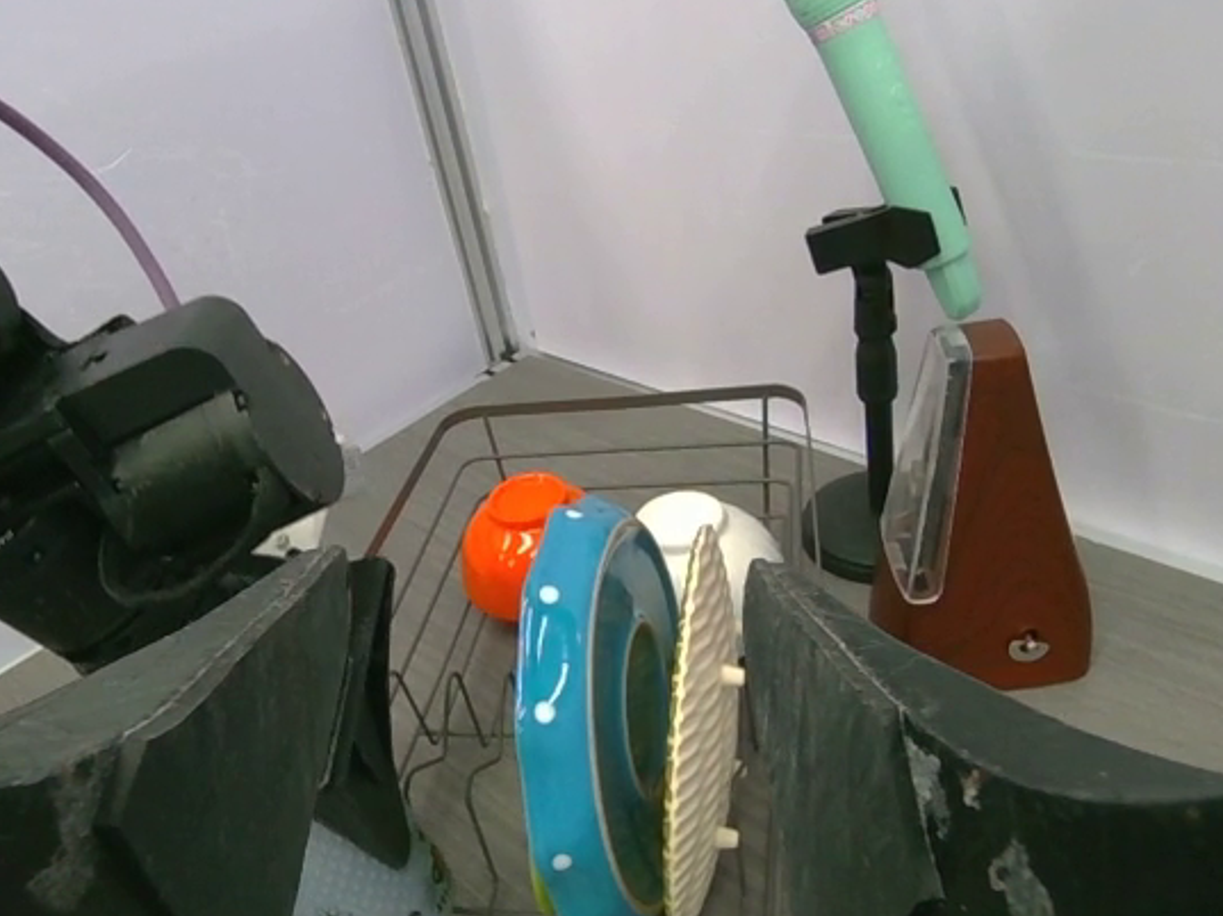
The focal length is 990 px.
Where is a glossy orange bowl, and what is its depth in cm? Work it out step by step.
Position in the image: (509, 518)
Edges: (474, 605), (544, 472)
Span in the image = sqrt((544 - 474)**2 + (605 - 472)**2) = 150 px
Actual span ~ 10.0 cm
Distance = focal length * actual span / span in the image = 990 * 10.0 / 150 = 66.0 cm
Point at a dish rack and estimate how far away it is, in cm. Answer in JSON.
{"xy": [636, 445], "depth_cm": 82.6}
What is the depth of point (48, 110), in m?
0.73
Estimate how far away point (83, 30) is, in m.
0.73
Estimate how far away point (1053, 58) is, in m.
0.53
